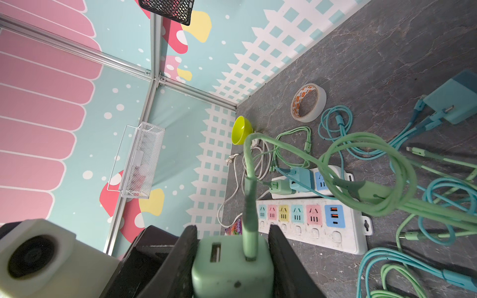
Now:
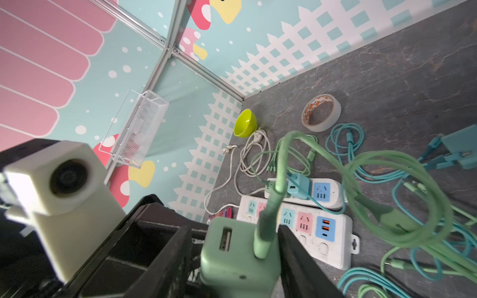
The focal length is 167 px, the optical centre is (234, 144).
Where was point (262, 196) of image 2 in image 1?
[270, 198]
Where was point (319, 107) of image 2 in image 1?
[306, 98]
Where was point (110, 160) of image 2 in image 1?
[120, 197]
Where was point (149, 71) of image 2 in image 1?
[141, 104]
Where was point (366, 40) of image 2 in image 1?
[335, 23]
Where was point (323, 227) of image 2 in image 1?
[332, 215]
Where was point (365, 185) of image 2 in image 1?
[364, 163]
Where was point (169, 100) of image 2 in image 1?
[164, 126]
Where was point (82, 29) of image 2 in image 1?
[73, 82]
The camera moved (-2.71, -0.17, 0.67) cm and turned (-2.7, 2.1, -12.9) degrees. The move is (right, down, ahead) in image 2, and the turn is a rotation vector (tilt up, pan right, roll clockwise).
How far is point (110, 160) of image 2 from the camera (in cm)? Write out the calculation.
Match in image 1: (120, 197)
Lens distortion: small
With the camera's turn undone = (120, 197) rotated by (2.7, -2.1, 12.9) degrees = (104, 162)
Disparity in x = 104 - 110 = -6 px, too small to triangulate
Estimated depth ≈ 63.5 cm
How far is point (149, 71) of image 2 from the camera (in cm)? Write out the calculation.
Match in image 1: (141, 104)
Lens distortion: small, but non-square pixels can throw off triangulation
Estimated depth ≈ 72.4 cm
